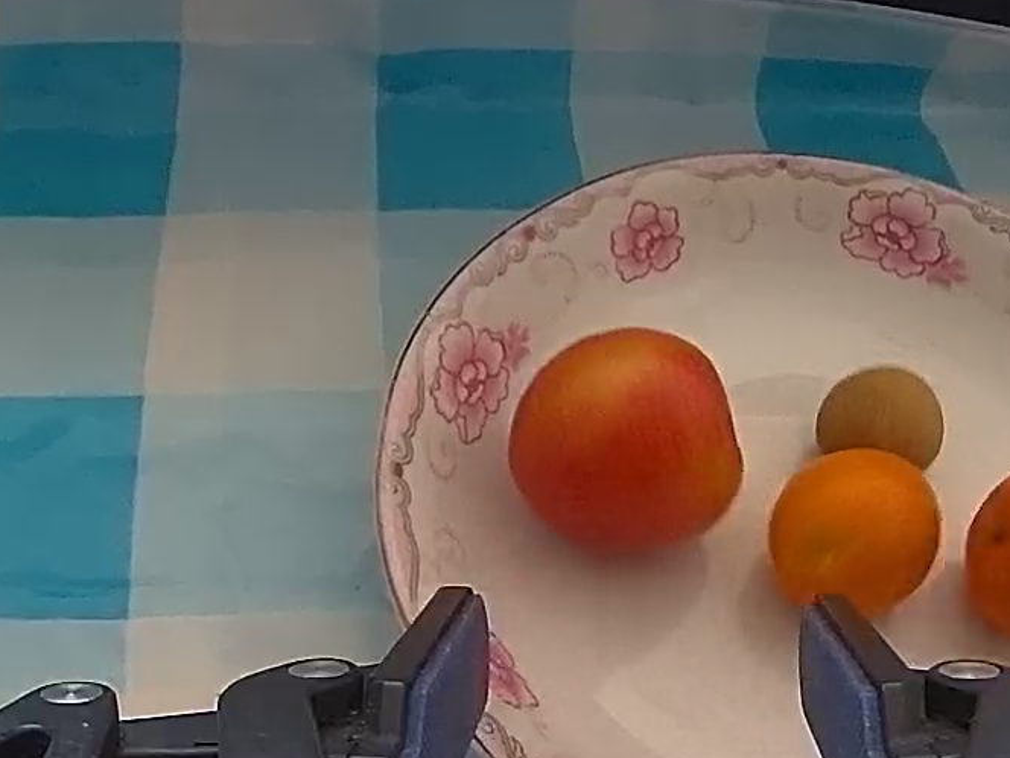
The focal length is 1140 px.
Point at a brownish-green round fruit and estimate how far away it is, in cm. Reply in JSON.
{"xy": [886, 408], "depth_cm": 23.5}
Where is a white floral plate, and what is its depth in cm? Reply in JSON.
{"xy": [641, 711], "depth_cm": 20.3}
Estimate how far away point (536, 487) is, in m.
0.211
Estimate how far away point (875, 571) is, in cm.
20.8
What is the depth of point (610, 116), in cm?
32.1
